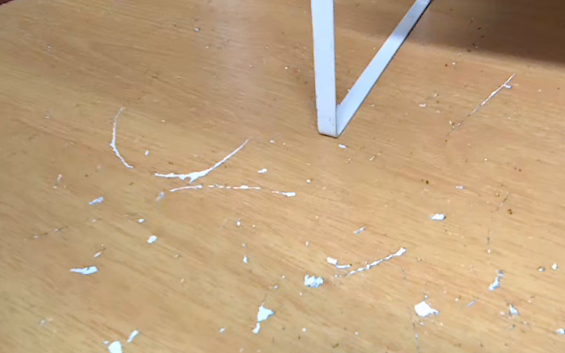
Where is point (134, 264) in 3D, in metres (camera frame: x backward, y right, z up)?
(-0.233, -0.068, -0.039)

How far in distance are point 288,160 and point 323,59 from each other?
0.182 feet

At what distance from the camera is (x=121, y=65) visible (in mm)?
383

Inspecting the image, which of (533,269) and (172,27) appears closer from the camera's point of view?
(533,269)

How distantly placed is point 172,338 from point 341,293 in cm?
7.2

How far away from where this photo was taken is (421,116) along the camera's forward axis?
0.972ft

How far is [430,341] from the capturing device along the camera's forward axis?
182 millimetres

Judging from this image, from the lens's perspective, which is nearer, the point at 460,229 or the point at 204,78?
the point at 460,229

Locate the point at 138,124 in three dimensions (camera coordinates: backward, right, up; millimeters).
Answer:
(-321, -89, 30)

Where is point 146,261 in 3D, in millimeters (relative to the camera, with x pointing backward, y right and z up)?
(-233, -62, -38)

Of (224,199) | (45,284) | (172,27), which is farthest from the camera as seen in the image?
(172,27)

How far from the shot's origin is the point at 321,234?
0.759ft

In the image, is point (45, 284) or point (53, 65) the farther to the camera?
point (53, 65)

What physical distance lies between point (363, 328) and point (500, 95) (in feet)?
0.624

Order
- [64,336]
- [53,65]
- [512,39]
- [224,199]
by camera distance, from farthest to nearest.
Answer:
[53,65] > [512,39] > [224,199] > [64,336]

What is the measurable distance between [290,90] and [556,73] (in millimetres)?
182

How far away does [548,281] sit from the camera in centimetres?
19.5

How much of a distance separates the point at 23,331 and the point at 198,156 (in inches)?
4.77

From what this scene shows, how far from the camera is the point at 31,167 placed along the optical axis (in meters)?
0.298

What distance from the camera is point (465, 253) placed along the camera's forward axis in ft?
0.696

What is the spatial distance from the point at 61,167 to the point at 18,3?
0.269 meters

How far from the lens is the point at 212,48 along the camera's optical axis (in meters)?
0.389

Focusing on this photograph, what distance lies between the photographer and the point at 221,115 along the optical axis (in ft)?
1.047
